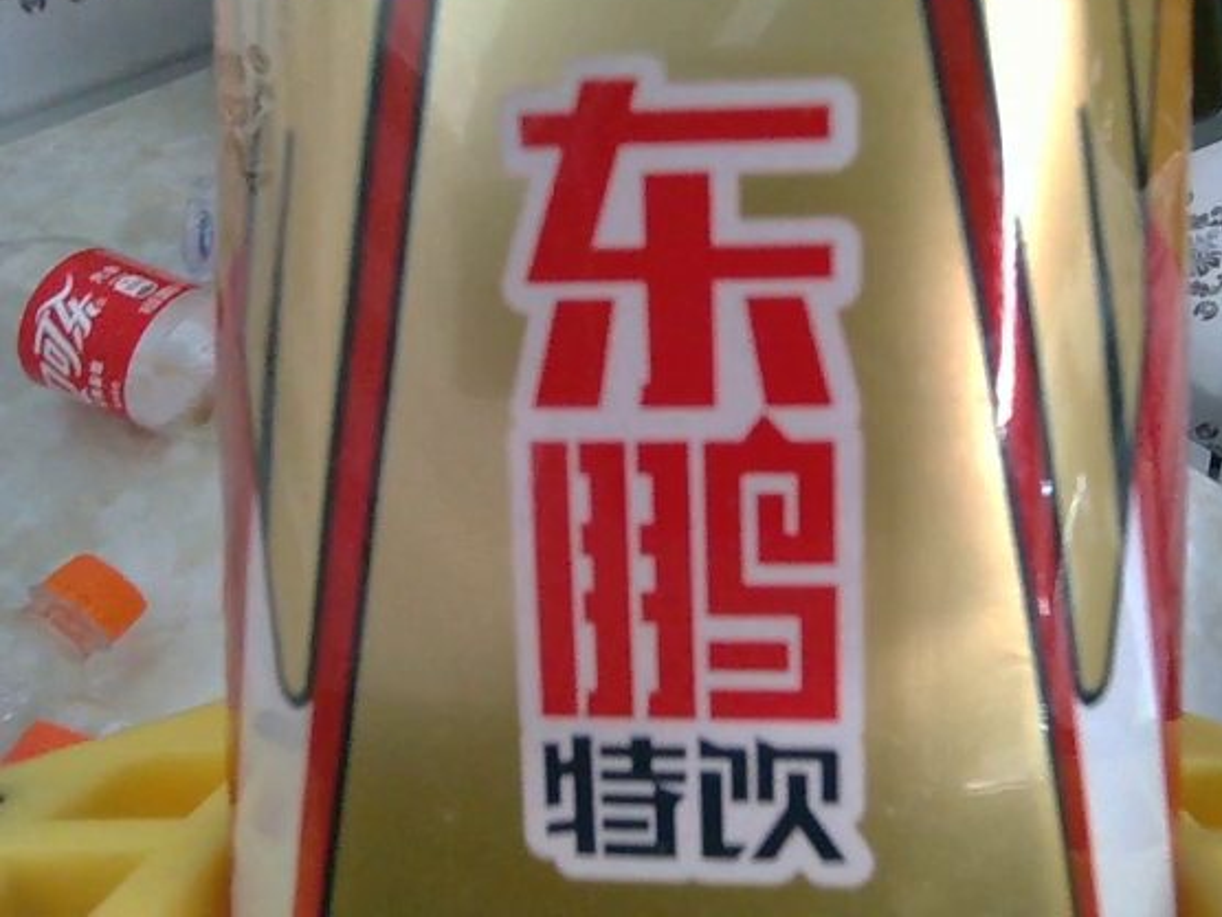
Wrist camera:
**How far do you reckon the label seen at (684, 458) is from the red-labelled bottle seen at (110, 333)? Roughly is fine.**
353 millimetres

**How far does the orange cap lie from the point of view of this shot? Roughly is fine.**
281 millimetres

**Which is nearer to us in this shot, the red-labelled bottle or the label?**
The label

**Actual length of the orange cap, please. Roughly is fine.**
30 millimetres

